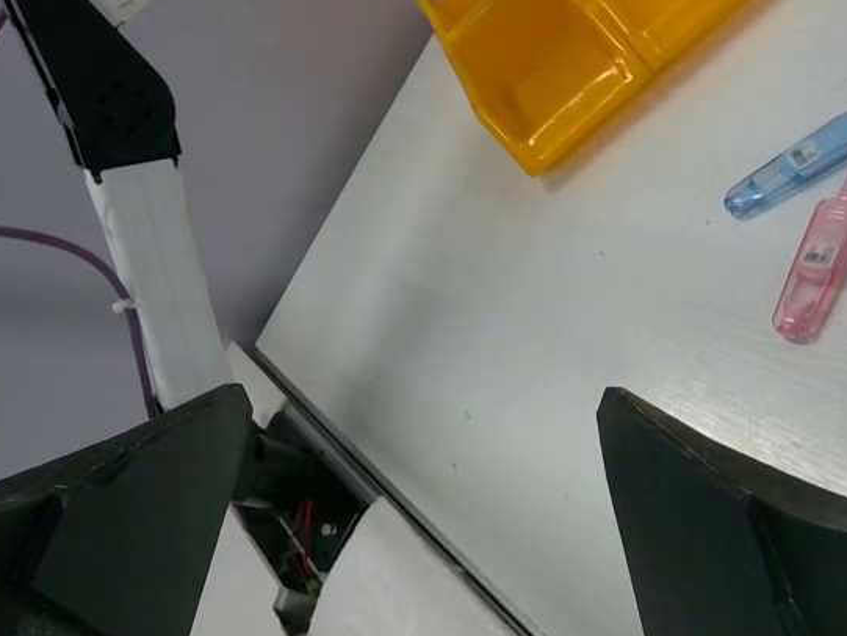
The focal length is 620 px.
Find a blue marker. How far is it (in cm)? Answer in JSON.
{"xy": [846, 137], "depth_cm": 35.1}
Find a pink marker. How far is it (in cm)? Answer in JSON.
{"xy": [832, 238], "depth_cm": 33.3}
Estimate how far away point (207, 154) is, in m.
0.730
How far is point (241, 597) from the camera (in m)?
0.585
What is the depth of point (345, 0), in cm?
77.2
